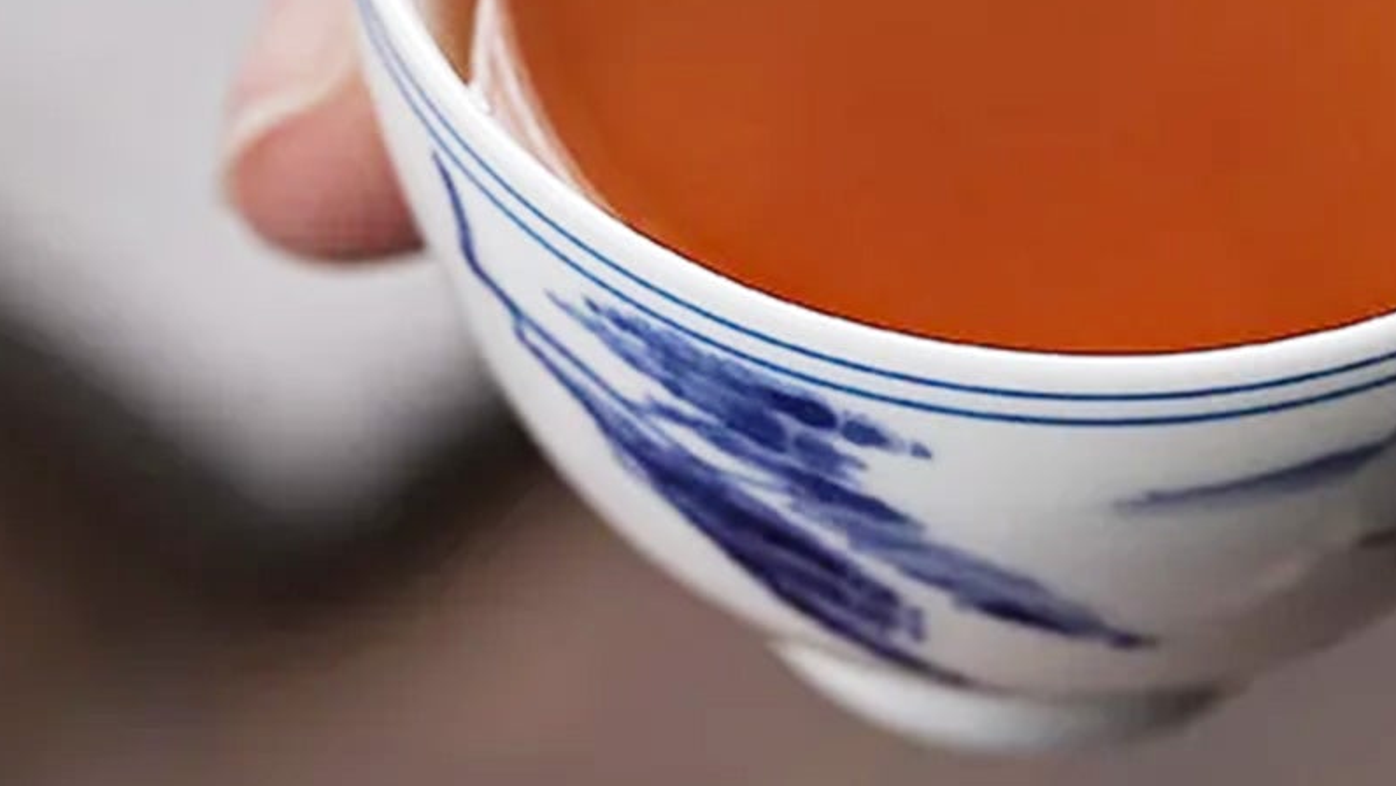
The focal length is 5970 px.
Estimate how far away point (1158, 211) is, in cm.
28.9
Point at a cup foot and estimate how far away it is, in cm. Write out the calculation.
Position in the image: (988, 709)
Endpoints: (781, 660), (1207, 709)
Apparent span = sqrt((1207 - 781)^2 + (709 - 660)^2) = 429 px
True span: about 2.2 cm
Distance = focal length * true span / apparent span = 5970 * 2.2 / 429 = 30.6 cm
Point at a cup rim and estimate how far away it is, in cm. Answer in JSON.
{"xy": [953, 353], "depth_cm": 24.9}
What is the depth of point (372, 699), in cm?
33.0
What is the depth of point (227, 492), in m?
0.338
